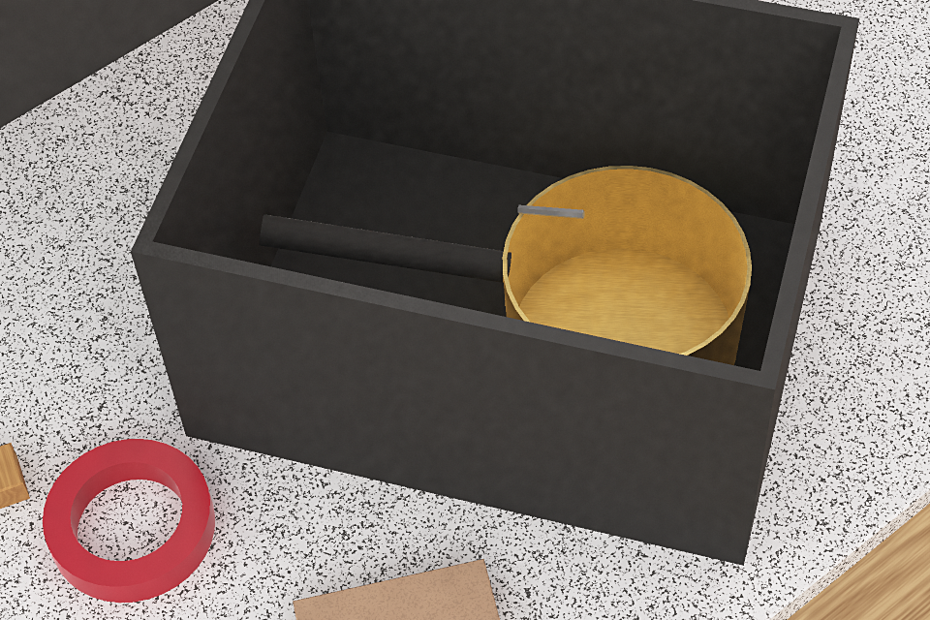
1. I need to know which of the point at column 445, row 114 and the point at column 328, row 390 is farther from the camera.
point at column 445, row 114
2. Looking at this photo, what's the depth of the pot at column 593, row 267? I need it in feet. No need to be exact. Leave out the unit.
5
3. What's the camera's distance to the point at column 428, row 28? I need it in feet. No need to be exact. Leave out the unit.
5
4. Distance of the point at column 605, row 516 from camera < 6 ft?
yes
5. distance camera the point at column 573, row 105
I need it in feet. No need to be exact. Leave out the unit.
5
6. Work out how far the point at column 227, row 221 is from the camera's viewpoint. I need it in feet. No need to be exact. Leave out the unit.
4
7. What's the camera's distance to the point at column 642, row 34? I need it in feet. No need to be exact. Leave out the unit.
4
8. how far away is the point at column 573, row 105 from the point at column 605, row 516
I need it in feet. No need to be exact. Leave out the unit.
1
